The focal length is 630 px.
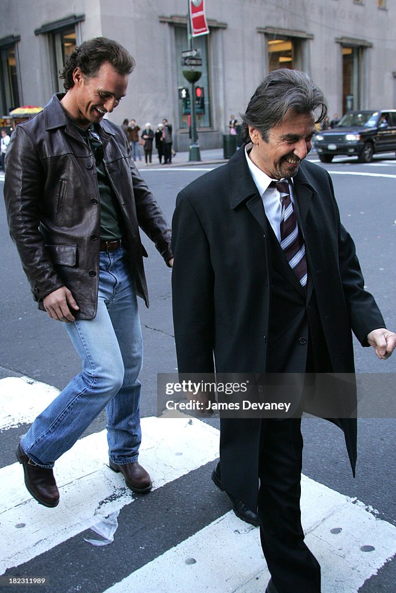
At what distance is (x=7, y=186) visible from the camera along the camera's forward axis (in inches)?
104

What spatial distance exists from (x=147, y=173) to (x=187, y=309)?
17.7m

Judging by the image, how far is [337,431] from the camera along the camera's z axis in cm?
373

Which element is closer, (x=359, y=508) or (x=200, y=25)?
(x=359, y=508)

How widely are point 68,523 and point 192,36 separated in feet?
76.1

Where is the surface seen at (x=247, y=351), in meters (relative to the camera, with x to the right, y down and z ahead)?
(0.18, 0.20, 2.29)

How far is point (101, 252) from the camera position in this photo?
282 centimetres

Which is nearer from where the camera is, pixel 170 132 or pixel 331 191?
pixel 331 191

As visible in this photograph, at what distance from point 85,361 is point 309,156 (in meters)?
22.1

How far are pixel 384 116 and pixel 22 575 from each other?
68.7ft

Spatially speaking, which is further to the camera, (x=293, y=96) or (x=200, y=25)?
(x=200, y=25)

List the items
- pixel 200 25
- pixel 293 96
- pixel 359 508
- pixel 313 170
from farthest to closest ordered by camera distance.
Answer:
pixel 200 25, pixel 359 508, pixel 313 170, pixel 293 96

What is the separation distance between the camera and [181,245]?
7.61 feet

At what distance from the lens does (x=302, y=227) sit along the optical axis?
7.45ft

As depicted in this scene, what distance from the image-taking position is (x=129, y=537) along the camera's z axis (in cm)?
279

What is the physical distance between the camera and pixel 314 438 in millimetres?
3654

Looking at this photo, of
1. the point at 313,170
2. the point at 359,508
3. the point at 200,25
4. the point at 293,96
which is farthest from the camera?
the point at 200,25

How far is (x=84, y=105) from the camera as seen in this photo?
8.73 ft

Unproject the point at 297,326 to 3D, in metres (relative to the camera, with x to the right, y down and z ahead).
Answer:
(0.36, 0.11, 2.30)

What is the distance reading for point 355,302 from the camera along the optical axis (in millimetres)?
2451

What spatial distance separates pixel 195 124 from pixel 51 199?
74.2ft

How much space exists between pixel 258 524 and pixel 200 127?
31387mm

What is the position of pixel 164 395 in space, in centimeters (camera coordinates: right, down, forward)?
(-23, 67, 429)
